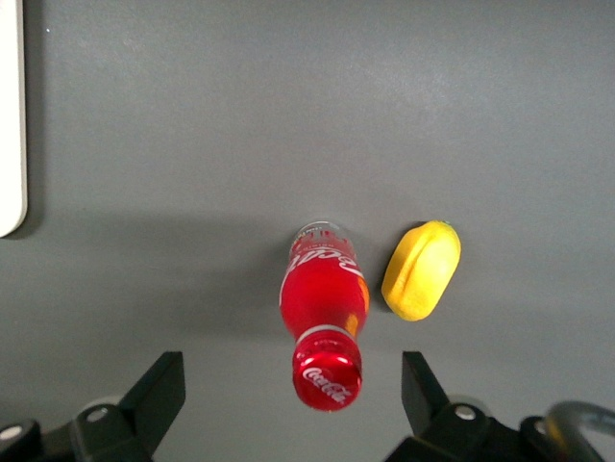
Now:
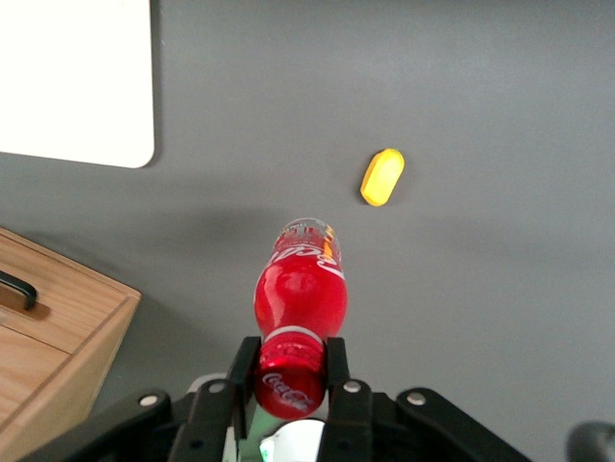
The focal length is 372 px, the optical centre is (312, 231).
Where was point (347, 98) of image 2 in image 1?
[361, 134]
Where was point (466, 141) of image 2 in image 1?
[562, 210]
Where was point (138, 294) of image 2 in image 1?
out of view
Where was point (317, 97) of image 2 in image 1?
[310, 130]
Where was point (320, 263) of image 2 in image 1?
moved
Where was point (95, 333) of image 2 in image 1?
out of view
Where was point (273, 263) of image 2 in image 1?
moved
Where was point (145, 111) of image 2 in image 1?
[14, 144]
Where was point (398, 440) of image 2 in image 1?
on the gripper
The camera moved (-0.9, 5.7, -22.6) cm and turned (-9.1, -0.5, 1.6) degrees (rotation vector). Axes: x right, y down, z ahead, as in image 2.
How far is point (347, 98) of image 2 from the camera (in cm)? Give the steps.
Same point in image 1: (361, 134)
Lens distortion: small
Corrected for the turn = (361, 134) rotated by (9.1, 0.5, -1.6) degrees = (363, 66)
Parallax in y = 66 − 98 = -32 px
Pixels from centre = 66 − 231 = -165 px
Depth = (focal length × move down − pixels from centre × move ahead) / parallax = (372 × 5.7 − (-165) × (-22.6)) / (-32) = (2120.4 − 3729) / (-32) = -1608.6 / (-32) = 50.3 cm
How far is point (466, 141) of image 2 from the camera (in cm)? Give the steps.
Same point in image 1: (562, 210)
Lens distortion: small
Corrected for the turn = (562, 210) rotated by (9.1, 0.5, -1.6) degrees = (571, 142)
Parallax in x = 571 − 466 = 105 px
Pixels from centre = 571 − 312 = 259 px
Depth = (focal length × move right − pixels from centre × move ahead) / parallax = (372 × (-0.9) − 259 × (-22.6)) / 105 = (-334.8 − (-5853.4)) / 105 = 5518.6 / 105 = 52.6 cm
